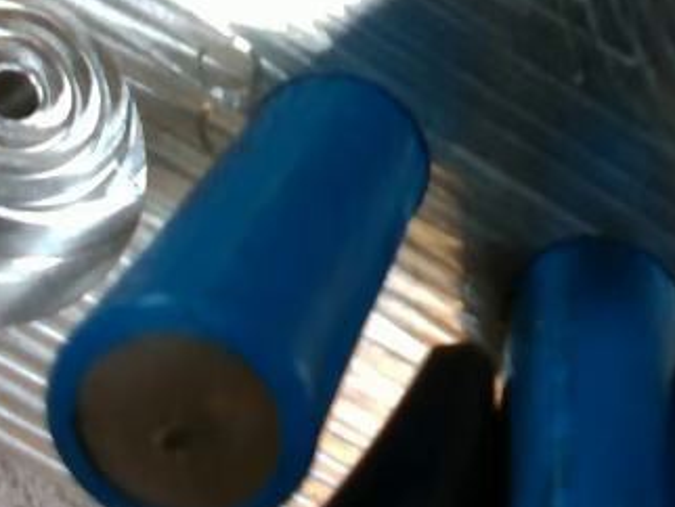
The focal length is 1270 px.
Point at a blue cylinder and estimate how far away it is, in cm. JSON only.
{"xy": [198, 382], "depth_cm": 8.3}
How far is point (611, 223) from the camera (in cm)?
12.5
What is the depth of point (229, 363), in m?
0.083
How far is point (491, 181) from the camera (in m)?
0.124
